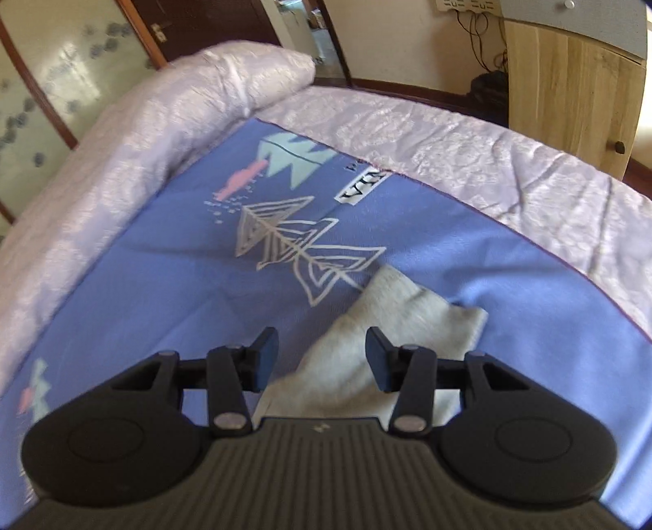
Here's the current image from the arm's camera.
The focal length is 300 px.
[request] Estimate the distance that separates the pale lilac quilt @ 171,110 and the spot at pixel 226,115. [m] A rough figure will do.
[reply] 0.10 m
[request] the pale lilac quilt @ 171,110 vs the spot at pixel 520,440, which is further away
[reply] the pale lilac quilt @ 171,110
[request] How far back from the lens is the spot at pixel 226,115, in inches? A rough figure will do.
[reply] 18 in
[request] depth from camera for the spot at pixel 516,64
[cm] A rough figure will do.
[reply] 56 cm
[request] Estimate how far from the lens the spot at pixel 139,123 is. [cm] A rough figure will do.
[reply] 39 cm
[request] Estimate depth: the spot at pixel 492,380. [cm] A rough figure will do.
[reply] 7 cm
